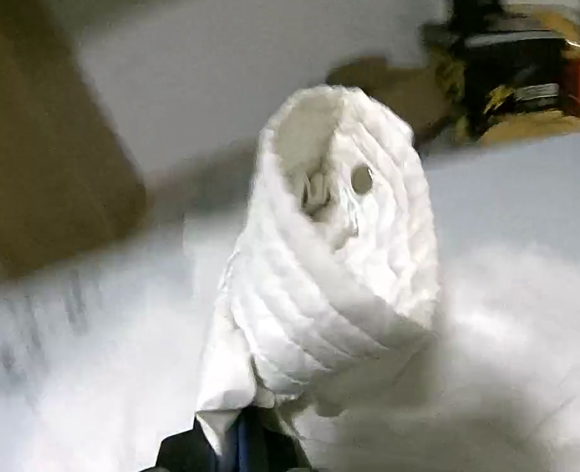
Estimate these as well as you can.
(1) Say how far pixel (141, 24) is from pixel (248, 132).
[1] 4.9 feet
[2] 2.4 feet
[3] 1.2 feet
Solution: [2]
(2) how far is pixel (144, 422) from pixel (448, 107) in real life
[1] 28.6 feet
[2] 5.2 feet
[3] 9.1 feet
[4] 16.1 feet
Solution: [2]
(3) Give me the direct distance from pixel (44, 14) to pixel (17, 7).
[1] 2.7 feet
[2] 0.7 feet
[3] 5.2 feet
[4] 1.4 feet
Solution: [2]
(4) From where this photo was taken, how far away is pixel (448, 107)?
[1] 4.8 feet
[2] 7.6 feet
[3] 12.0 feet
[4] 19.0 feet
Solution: [1]
